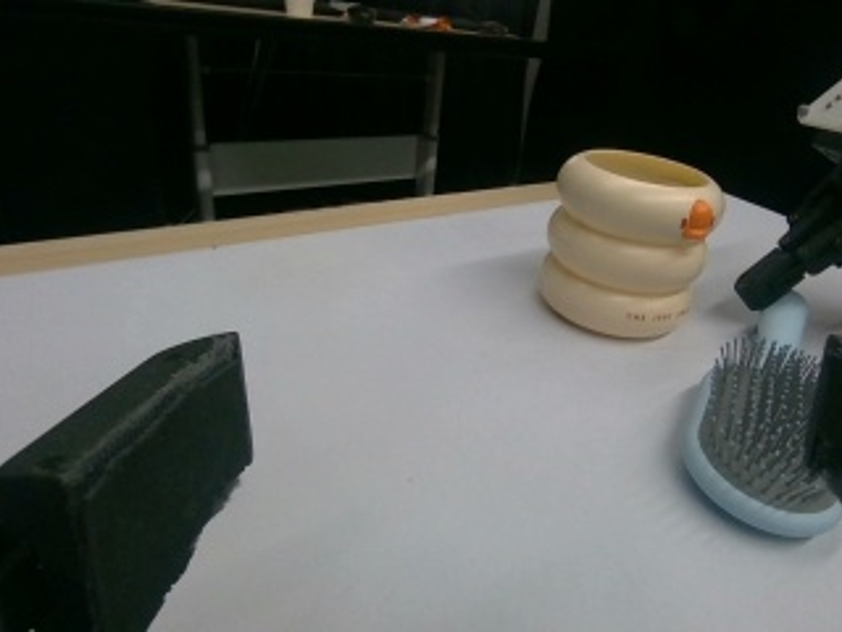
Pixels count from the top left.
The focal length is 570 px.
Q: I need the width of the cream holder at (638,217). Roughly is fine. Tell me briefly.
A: That'd be about 10 centimetres.
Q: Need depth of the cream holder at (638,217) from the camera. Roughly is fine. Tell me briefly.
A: The camera is 32 centimetres from the cream holder at (638,217).
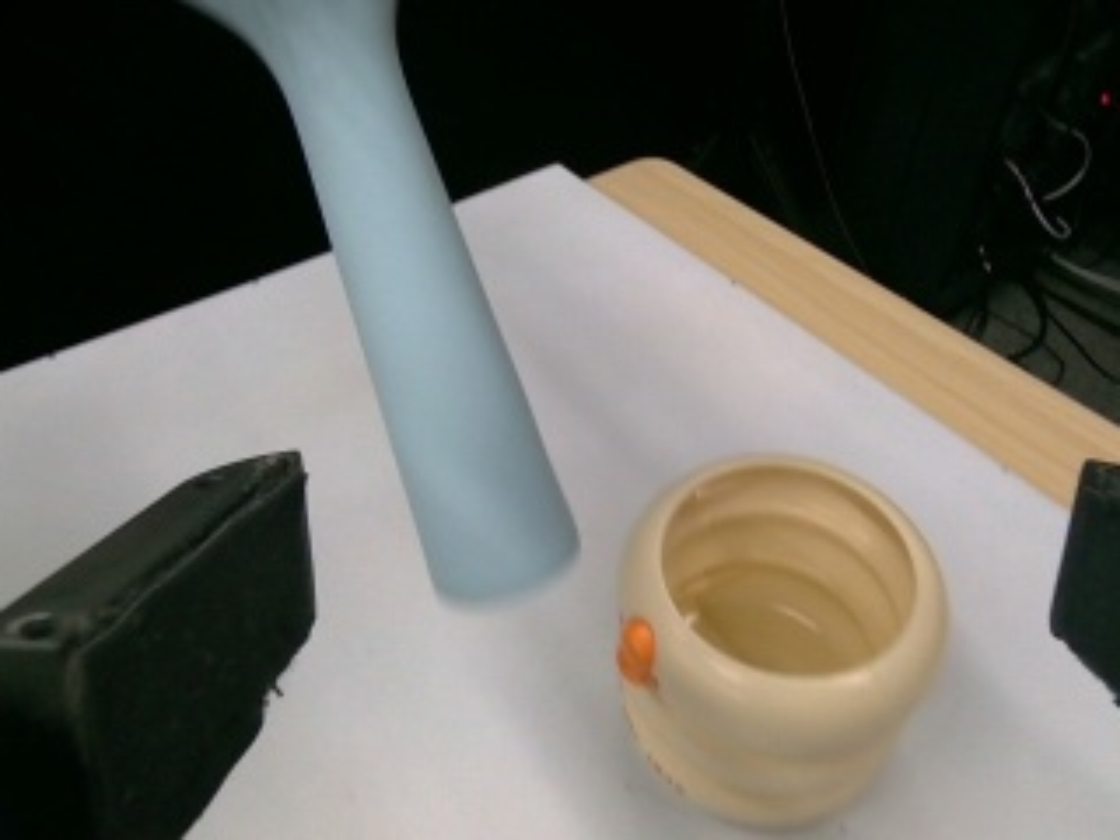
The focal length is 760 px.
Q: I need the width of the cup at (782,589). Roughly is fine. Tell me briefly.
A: That'd be about 9 centimetres.
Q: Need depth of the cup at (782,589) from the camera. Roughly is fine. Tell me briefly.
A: The camera is 29 centimetres from the cup at (782,589).
